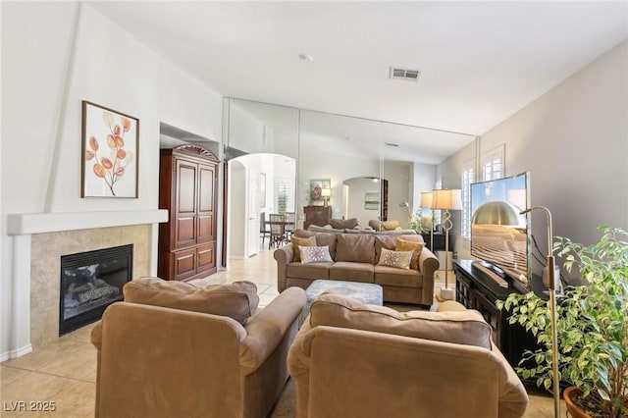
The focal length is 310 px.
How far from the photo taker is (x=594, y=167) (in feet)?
8.03

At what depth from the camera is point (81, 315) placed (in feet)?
10.5

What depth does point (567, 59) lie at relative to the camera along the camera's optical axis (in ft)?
8.16

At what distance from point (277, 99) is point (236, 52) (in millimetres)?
1724

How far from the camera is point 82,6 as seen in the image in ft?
9.78

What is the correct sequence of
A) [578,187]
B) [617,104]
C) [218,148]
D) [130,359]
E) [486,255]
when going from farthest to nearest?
[218,148]
[486,255]
[578,187]
[617,104]
[130,359]

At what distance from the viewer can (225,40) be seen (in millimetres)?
3389

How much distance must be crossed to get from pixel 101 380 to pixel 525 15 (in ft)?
11.3

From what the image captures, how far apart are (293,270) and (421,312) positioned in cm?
304

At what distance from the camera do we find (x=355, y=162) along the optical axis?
5.82 m

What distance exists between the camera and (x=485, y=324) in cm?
130

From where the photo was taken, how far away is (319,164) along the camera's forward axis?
586cm

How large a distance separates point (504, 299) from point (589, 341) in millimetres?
803

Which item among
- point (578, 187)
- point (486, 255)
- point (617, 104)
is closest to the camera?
point (617, 104)

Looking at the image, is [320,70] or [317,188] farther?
[317,188]

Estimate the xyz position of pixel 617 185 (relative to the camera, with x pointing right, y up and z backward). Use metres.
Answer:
(2.20, 0.17, -2.21)

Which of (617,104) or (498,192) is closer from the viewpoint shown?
(617,104)

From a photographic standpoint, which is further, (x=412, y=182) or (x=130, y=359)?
(x=412, y=182)

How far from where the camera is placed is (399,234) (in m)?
4.90

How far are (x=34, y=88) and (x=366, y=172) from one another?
4.62m

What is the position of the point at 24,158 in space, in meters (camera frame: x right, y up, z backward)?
(-2.45, 0.43, -2.58)

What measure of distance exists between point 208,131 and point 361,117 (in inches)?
108

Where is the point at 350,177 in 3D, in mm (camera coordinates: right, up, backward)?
(701, 607, -5816)
